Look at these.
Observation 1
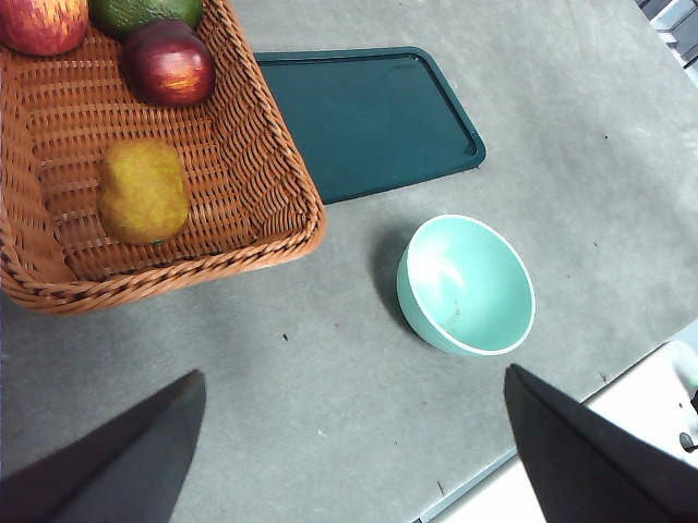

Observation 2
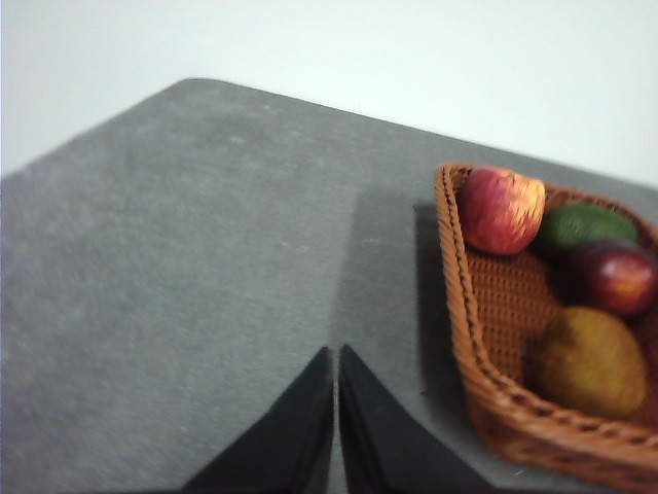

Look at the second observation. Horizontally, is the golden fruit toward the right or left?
right
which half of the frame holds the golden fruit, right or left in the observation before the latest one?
left
